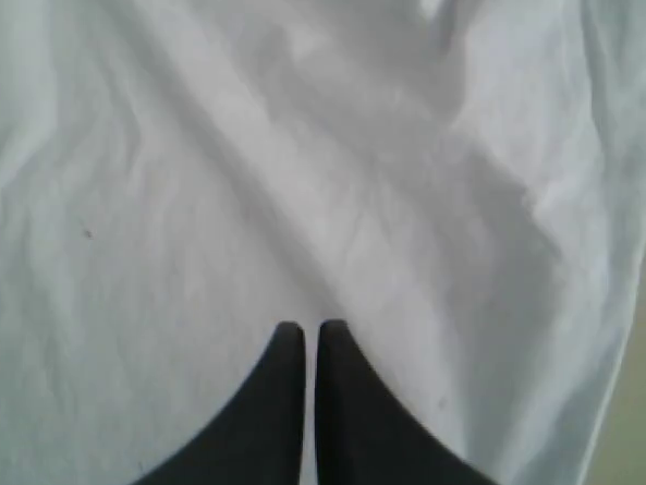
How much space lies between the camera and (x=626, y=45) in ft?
0.667

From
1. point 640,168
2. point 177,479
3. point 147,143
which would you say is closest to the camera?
point 177,479

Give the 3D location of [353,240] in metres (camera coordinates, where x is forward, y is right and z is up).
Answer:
(0.237, 0.013, 0.001)

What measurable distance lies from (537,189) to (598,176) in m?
0.023

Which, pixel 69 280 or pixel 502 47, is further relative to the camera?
pixel 69 280

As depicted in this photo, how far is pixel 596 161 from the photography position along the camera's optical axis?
211 mm

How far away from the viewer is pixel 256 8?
25.4 centimetres

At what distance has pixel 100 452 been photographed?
282 millimetres

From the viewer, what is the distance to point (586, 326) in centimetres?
21.3

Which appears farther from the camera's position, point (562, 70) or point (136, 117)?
point (136, 117)

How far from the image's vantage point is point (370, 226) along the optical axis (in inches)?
9.25

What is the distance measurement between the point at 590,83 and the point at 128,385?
25.1cm

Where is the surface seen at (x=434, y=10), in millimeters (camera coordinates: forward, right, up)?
(228, 47, 99)

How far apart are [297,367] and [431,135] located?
158 mm

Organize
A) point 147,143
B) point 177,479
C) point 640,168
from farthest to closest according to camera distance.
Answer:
point 147,143 > point 640,168 > point 177,479

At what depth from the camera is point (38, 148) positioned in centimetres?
28.8

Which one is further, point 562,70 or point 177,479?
point 562,70

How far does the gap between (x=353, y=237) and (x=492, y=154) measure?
0.068 metres

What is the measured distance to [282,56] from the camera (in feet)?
0.817

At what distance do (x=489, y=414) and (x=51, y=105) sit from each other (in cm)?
26.4

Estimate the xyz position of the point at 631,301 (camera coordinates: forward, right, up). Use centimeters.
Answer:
(20.6, 11.5, -2.2)

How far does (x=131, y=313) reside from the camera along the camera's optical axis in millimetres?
273

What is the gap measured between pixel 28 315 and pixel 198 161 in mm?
129
